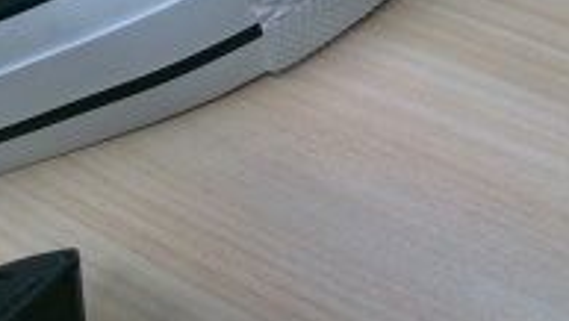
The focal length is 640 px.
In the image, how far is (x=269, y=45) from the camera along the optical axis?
0.129m

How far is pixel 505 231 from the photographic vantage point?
113mm

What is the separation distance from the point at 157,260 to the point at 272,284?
0.84 inches

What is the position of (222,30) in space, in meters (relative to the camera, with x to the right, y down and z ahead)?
(-0.011, -0.024, 0.122)

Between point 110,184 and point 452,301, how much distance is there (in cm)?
6.7

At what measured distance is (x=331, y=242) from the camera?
0.115 m

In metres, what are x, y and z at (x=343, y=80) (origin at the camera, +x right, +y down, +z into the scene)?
(0.012, -0.016, 0.135)

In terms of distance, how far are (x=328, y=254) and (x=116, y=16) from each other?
55 mm

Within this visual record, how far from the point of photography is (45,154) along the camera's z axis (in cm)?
13.2

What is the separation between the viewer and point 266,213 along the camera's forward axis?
0.395 ft

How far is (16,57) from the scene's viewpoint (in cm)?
11.5

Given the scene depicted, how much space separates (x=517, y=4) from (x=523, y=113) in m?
0.029

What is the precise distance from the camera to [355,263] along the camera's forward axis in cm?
11.3

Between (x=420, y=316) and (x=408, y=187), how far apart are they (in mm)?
25

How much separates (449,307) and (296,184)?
0.121 feet

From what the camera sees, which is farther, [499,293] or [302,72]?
[302,72]

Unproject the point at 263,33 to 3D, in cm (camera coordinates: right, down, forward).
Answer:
(-0.4, -2.4, 12.7)

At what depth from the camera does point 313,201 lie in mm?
120

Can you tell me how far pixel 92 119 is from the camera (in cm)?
12.9
